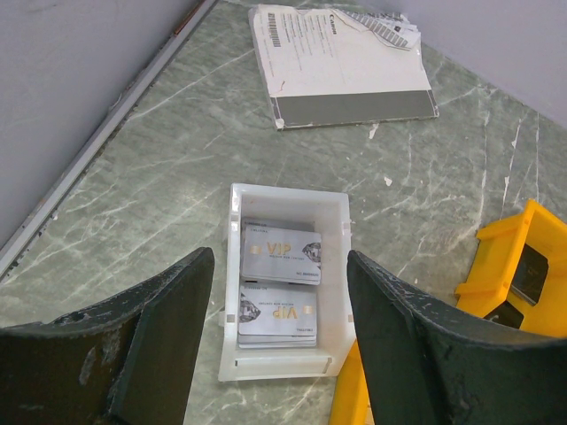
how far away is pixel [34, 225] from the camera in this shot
approximately 34.9 centimeters
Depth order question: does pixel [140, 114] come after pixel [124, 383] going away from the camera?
yes
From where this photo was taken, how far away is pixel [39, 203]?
approximately 36.9 centimeters
